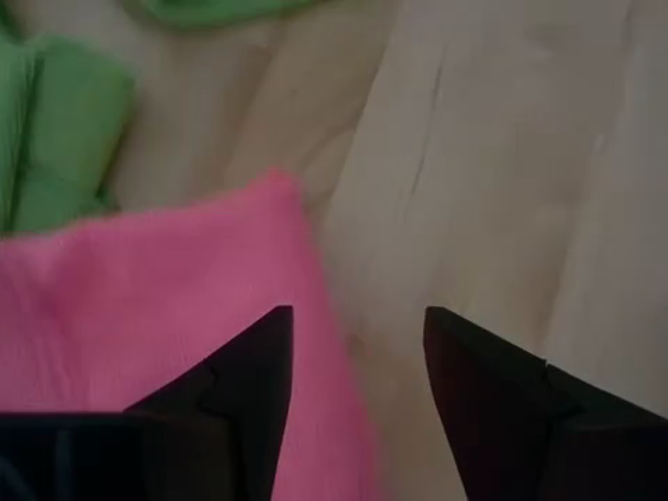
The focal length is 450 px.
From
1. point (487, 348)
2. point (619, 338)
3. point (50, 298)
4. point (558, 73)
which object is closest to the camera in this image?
point (487, 348)

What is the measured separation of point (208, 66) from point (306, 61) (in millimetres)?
43

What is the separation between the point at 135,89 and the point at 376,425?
0.554 ft

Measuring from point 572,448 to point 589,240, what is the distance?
0.460ft

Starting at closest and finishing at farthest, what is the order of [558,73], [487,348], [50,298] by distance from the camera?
[487,348] < [50,298] < [558,73]

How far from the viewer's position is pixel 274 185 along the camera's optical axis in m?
0.15

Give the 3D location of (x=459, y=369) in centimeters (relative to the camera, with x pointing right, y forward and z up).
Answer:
(2.4, 8.5, -2.3)

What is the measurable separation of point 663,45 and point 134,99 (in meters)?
0.23

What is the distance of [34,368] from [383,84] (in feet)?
0.55

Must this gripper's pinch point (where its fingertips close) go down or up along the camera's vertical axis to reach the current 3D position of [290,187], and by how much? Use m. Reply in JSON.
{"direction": "up", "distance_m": 0.042}

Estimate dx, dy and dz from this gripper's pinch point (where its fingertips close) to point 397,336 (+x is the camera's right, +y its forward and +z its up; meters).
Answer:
(0.015, 0.058, -0.012)

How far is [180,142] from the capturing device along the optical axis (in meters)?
0.19

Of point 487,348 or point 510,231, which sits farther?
point 510,231

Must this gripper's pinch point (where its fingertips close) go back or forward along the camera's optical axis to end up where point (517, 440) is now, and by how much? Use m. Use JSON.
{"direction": "back", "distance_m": 0.043}

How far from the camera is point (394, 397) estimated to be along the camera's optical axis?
16.2 cm

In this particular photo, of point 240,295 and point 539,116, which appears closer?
point 240,295

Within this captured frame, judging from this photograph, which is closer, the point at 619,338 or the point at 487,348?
the point at 487,348

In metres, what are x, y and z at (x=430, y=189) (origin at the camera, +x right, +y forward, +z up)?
(0.038, 0.180, 0.024)

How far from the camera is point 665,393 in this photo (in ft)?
0.53

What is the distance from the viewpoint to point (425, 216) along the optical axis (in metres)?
0.18

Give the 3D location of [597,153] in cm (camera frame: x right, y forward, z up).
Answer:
(10.6, 18.1, 3.9)

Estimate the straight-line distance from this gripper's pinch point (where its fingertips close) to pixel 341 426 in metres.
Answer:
0.06

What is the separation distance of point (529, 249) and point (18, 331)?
0.18 m

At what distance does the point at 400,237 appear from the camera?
0.18 m

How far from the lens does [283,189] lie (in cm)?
15.3

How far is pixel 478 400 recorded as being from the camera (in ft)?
0.26

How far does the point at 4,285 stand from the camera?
0.463 feet
